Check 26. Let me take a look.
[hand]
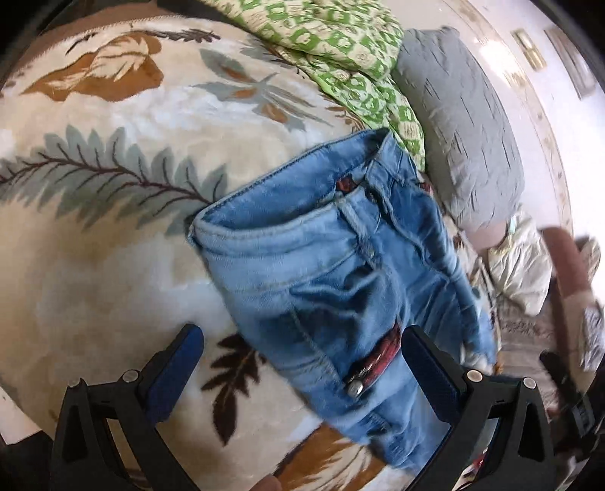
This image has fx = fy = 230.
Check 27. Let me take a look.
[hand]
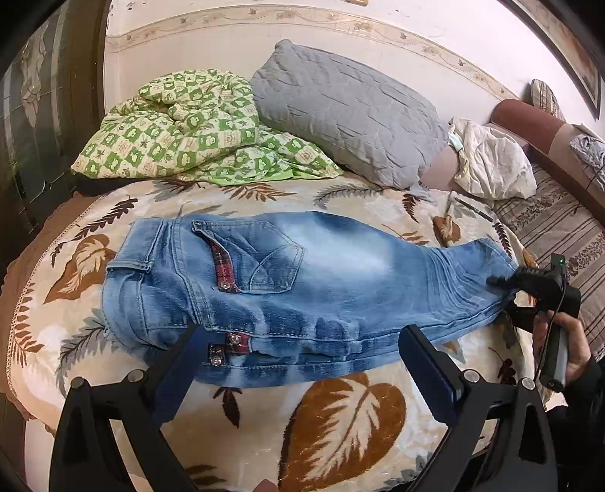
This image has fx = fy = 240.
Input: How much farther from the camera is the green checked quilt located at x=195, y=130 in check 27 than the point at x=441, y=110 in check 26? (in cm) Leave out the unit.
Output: 9.6
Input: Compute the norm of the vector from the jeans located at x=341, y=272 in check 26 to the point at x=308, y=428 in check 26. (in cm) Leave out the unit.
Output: 10.8
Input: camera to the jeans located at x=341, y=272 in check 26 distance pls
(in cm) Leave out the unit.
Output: 15.1
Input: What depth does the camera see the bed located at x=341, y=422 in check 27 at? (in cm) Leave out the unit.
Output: 17.3
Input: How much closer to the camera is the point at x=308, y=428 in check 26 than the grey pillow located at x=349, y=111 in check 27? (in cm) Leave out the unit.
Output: 40.5
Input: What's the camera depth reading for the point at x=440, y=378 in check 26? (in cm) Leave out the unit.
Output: 6.8
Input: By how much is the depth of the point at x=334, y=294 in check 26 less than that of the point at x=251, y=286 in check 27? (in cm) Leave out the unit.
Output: 9.3
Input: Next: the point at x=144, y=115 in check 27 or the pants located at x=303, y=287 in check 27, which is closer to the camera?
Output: pants located at x=303, y=287 in check 27
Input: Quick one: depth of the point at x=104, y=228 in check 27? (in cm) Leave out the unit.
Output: 32.2
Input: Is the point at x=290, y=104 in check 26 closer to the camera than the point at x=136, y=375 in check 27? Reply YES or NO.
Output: NO.
